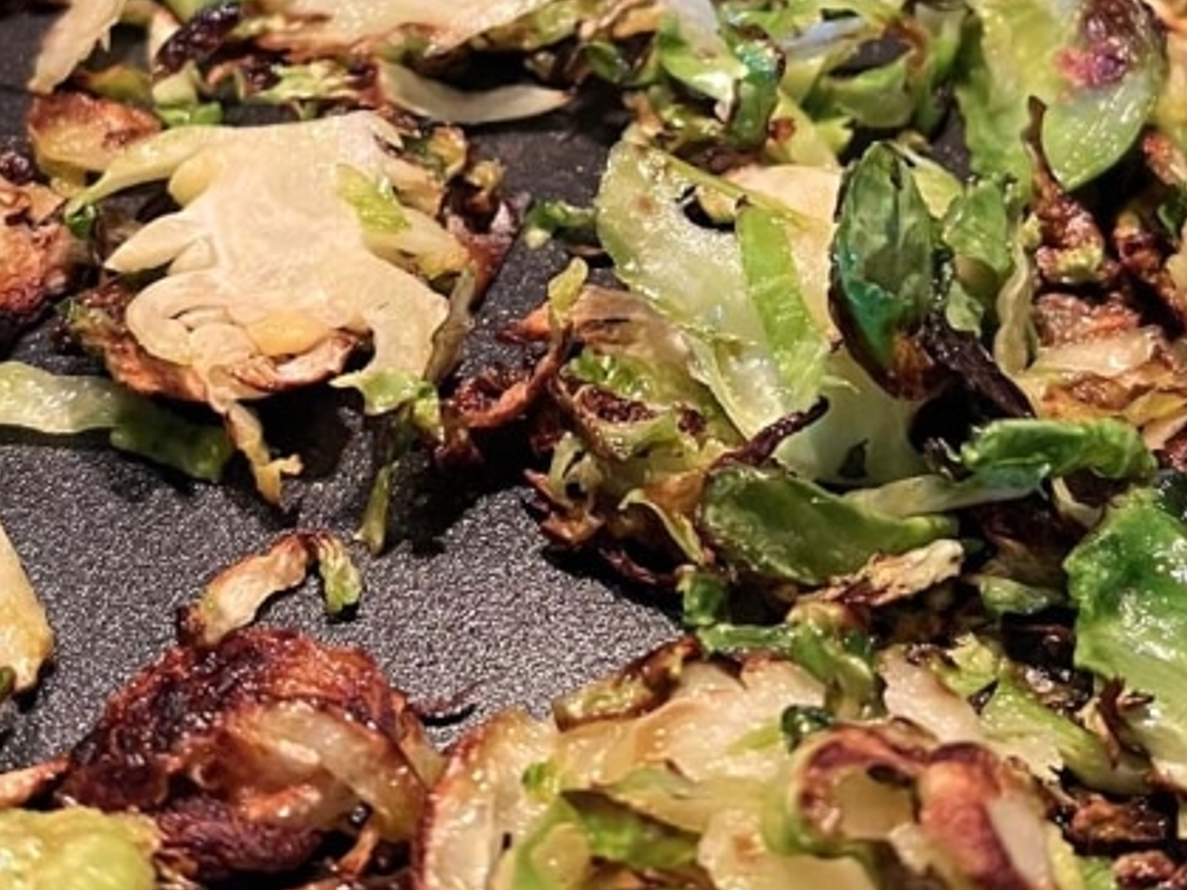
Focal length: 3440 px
Q: What's the range from the camera to the halved brussels sprout near (744, 854)?
A: Approximately 202 mm
